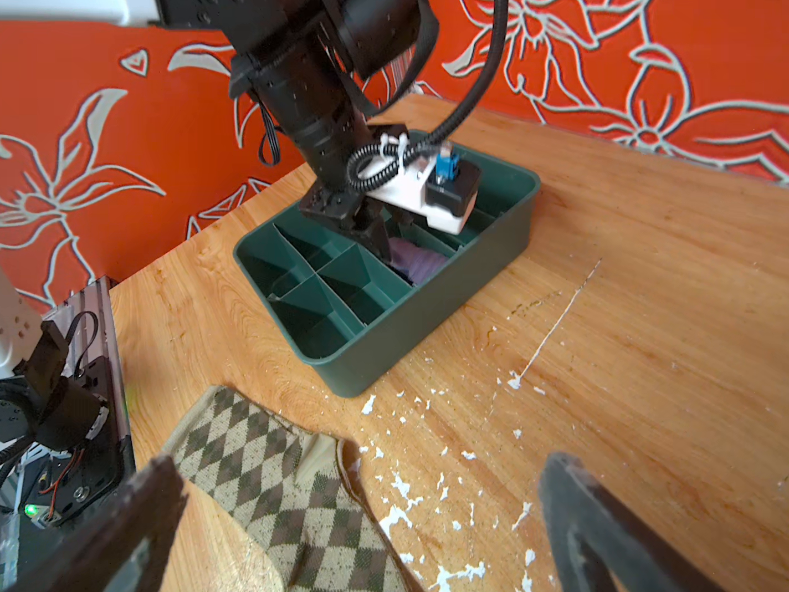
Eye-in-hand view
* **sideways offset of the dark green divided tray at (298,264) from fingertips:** Left by 8.1 cm.
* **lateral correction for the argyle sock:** Left.
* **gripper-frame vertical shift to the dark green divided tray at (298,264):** Down by 14.3 cm.
